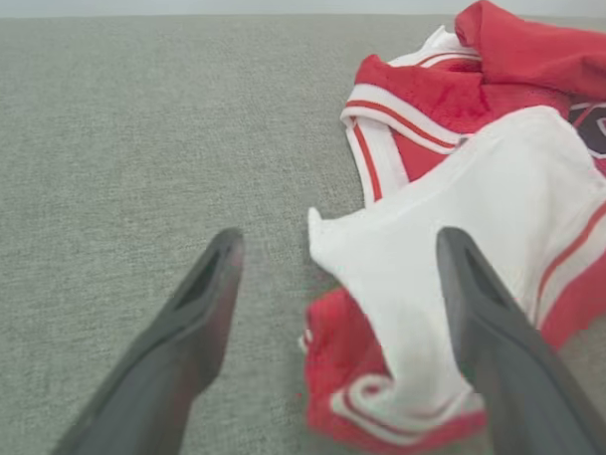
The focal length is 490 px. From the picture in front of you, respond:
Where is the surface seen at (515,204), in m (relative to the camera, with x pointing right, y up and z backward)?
(0.081, 0.009, -0.177)

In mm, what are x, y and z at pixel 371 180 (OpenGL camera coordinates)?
(33, 22, -225)

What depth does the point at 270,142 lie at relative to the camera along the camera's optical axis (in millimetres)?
249

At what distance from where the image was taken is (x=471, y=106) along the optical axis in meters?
0.244

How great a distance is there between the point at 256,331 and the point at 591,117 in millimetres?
198

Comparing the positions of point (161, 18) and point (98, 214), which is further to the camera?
point (161, 18)

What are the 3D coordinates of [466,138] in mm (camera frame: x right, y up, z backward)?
(81, 44, -235)

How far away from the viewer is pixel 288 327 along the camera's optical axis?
17.7cm

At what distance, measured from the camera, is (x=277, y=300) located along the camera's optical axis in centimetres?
18.4

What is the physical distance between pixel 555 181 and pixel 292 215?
0.359 ft

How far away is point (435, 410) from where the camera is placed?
138 mm

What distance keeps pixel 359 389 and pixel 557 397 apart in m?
0.079

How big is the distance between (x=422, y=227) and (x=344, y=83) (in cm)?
15.5

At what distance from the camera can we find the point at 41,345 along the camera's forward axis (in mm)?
167

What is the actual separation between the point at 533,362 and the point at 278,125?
208mm

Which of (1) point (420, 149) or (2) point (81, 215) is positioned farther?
(1) point (420, 149)

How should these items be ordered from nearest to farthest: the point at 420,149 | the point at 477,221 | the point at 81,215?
1. the point at 477,221
2. the point at 81,215
3. the point at 420,149

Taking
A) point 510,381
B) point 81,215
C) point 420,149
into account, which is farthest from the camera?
point 420,149

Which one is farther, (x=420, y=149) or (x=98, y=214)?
(x=420, y=149)

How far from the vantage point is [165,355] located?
79 mm

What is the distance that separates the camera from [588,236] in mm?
177

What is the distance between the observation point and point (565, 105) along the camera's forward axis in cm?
23.7

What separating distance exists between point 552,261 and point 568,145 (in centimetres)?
5.4
